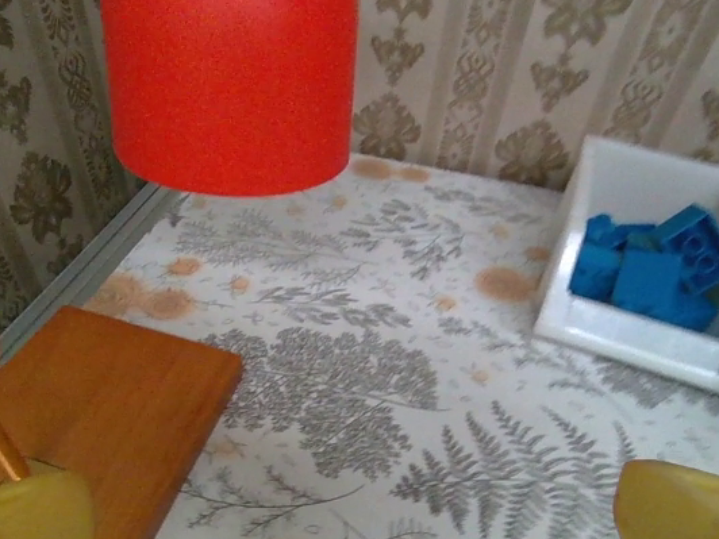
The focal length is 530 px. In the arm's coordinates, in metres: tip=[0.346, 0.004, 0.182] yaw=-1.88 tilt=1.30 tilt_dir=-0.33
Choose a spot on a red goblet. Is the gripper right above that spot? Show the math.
Red goblet: at (230, 77)
Spot straight below the gripper: below the image
Gap right in the image ~ -0.036 m
Gap up in the image ~ 0.107 m
Image right, in the arm's axes = (cos(yaw), sin(yaw)) = (cos(-1.88), sin(-1.88)) = (-0.304, -0.953)
Image up, in the arm's axes = (-sin(yaw), cos(yaw)) = (0.953, -0.304)
Move = gap right * image right + gap up * image up = -0.036 * (-0.304, -0.953) + 0.107 * (0.953, -0.304) = (0.113, 0.002) m
Goal = tip + move = (0.346, 0.004) + (0.113, 0.002) = (0.459, 0.006) m
Distance to move = sqrt(0.113**2 + 0.002**2) = 0.113 m
Lined up (within 0.02 m)? 0.113 >= 0.02, so no
